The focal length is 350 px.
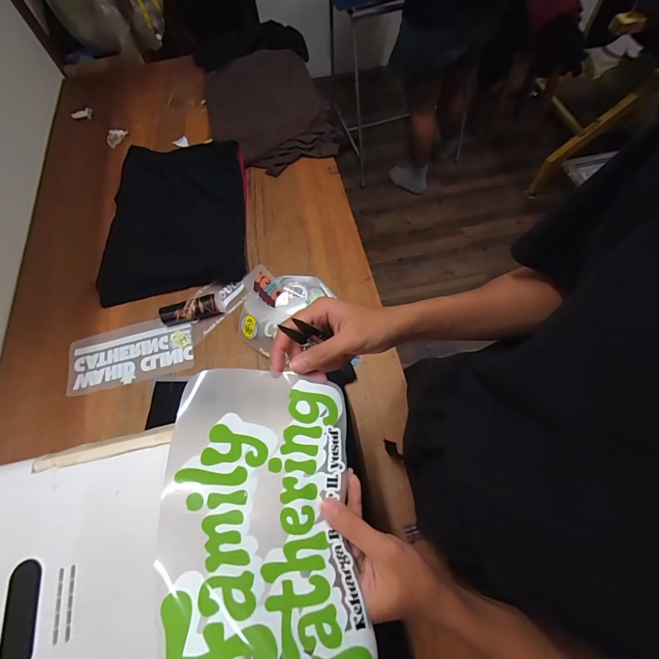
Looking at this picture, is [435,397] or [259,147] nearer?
[435,397]

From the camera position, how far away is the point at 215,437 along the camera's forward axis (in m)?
0.280

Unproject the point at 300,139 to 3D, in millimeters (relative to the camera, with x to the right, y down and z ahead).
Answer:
(-89, -574, 1063)

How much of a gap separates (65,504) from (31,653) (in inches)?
6.56

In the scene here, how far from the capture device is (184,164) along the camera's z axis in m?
0.992

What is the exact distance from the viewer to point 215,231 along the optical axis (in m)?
0.934

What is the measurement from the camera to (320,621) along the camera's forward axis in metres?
0.239

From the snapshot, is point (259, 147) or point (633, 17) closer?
point (259, 147)

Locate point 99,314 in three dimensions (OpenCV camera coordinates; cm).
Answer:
(-56.2, -3.5, 85.9)

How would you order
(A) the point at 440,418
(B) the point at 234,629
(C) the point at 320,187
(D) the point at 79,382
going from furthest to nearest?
1. (C) the point at 320,187
2. (D) the point at 79,382
3. (A) the point at 440,418
4. (B) the point at 234,629

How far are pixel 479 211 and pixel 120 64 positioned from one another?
1762mm

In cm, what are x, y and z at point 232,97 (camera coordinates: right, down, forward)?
(-31.3, -75.3, 114.0)

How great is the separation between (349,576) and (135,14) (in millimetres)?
1719

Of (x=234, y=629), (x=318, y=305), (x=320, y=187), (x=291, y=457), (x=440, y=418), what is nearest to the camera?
(x=234, y=629)

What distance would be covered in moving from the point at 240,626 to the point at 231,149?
109.2cm

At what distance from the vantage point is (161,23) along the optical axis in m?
1.258

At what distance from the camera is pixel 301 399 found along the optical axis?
1.040ft

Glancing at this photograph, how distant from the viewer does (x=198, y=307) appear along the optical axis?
31.76 inches

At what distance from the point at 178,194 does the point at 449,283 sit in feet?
4.403

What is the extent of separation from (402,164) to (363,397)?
1816mm

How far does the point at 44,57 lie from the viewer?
4.029ft

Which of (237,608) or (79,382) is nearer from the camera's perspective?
(237,608)

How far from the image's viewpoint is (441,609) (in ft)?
0.920
